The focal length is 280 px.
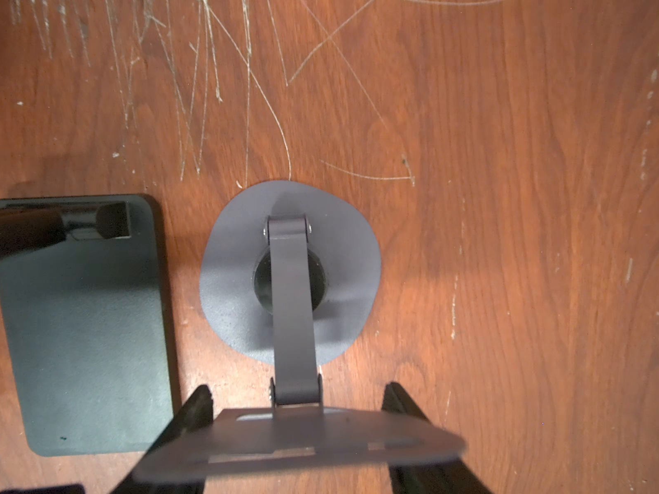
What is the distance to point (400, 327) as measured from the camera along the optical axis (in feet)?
0.472

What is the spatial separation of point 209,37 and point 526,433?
0.244m

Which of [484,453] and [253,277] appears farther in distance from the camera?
[484,453]

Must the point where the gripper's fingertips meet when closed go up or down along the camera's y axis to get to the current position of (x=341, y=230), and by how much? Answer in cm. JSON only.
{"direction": "up", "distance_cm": 5.6}

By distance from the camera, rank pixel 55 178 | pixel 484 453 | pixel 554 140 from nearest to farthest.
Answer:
1. pixel 55 178
2. pixel 554 140
3. pixel 484 453

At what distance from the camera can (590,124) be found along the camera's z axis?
14.2 centimetres

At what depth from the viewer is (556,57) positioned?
135 millimetres

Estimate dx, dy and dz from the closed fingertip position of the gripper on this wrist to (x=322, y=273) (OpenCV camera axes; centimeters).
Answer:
(0.6, -3.8, 3.1)

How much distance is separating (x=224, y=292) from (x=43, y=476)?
5.20 inches

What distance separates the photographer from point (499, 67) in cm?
13.2

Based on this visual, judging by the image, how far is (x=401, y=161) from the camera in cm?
13.1

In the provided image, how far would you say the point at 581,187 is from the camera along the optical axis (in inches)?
5.78

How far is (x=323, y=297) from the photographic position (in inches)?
4.99

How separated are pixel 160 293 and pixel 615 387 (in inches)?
9.43

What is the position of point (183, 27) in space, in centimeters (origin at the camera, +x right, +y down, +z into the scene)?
(-6.2, -8.7, 11.0)

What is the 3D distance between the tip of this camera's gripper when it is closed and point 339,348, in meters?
0.046

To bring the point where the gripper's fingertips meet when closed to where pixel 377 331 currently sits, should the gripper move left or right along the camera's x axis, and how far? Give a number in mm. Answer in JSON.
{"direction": "right", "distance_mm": 33}

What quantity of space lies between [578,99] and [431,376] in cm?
14.0

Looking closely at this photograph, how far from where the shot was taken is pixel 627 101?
0.470 ft

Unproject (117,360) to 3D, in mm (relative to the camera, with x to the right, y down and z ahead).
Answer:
(-97, 48, 117)

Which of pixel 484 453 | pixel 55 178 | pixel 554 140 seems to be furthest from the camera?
pixel 484 453

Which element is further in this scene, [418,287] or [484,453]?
[484,453]

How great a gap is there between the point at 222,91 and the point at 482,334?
0.166 m

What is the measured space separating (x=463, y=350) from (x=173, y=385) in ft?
0.475

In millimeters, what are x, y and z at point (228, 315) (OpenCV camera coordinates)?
(-49, 30, 128)

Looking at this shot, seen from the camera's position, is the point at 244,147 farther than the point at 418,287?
No

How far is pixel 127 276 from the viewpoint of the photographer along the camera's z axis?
11.3 cm
